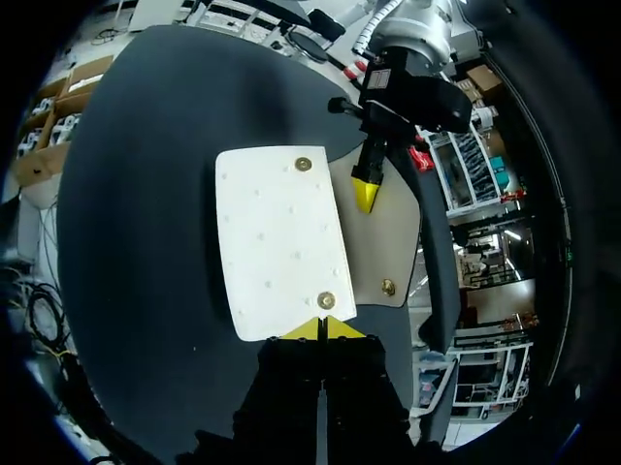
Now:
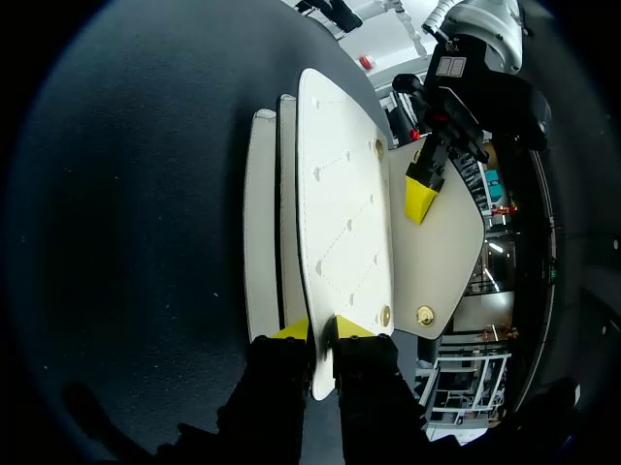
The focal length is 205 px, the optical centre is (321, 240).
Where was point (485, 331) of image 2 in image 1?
[506, 321]
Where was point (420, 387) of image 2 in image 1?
[437, 381]
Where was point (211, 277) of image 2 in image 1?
[207, 253]
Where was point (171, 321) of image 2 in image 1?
[186, 274]
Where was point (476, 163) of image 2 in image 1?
[481, 151]
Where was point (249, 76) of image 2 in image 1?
[223, 131]
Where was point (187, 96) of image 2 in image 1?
[186, 157]
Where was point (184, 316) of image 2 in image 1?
[193, 272]
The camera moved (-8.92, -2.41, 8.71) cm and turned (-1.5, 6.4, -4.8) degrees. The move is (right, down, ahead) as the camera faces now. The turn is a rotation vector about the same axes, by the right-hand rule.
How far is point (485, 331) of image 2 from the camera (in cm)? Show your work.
Same point in image 1: (506, 321)
Lens distortion: too large to triangulate
Depth by eye ≈ 204.7 cm
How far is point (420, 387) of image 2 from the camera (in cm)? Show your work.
Same point in image 1: (437, 381)
Lens distortion: too large to triangulate
Depth by eye ≈ 118.4 cm
